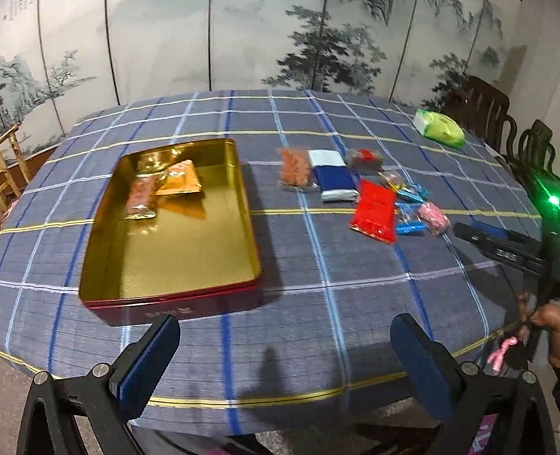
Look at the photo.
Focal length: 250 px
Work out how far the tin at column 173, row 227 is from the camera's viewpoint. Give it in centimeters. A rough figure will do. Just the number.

29

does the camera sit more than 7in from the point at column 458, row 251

Yes.

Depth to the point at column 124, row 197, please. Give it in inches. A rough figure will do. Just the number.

12

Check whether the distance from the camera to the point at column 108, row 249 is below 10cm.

No.

